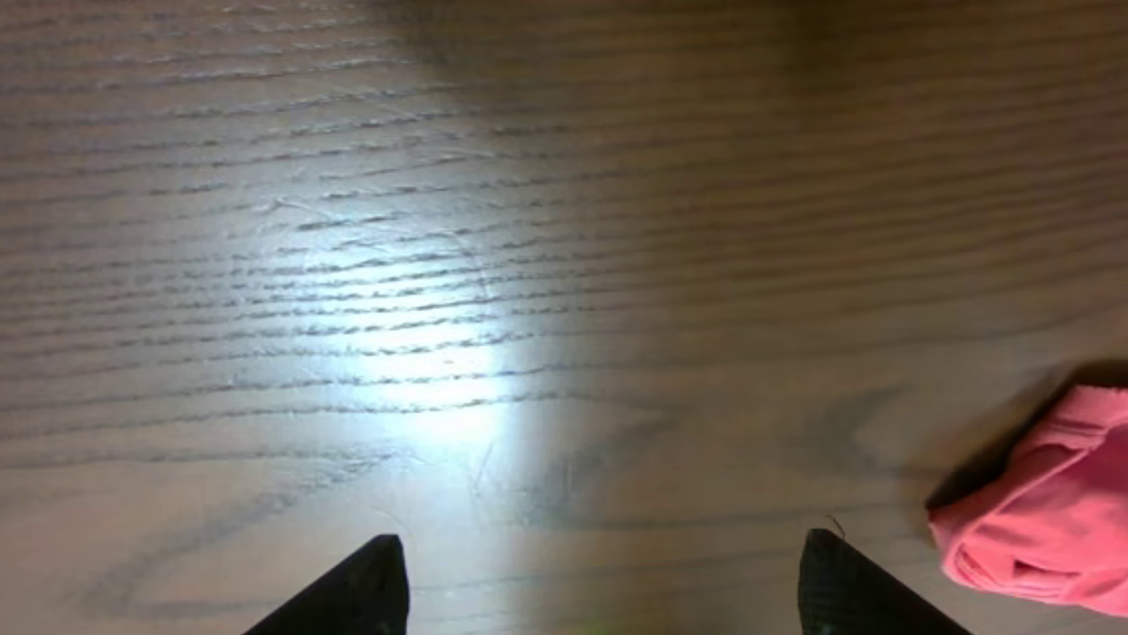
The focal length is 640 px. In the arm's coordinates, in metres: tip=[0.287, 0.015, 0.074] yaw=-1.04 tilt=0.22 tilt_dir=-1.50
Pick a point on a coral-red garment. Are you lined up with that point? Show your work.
Coral-red garment: at (1097, 531)
Going straight down, the gripper lands at: (534, 317)
Gap right in the picture ≈ 0.193 m
Gap up in the picture ≈ -0.090 m
Picture right, in the arm's axes = (cos(yaw), sin(yaw)) = (cos(-1.04), sin(-1.04)) = (0.506, -0.862)
Picture up, in the arm's axes = (-sin(yaw), cos(yaw)) = (0.862, 0.506)
Move = gap right × picture right + gap up × picture up = 0.193 × (0.506, -0.862) + (-0.090) × (0.862, 0.506) = (0.020, -0.212) m
Goal = tip + move = (0.287, 0.015) + (0.020, -0.212) = (0.307, -0.197) m
Length of the move = √(0.020² + (-0.212)²) = 0.213 m
Lined up (within 0.02 m)? 0.213 ≥ 0.02, so no
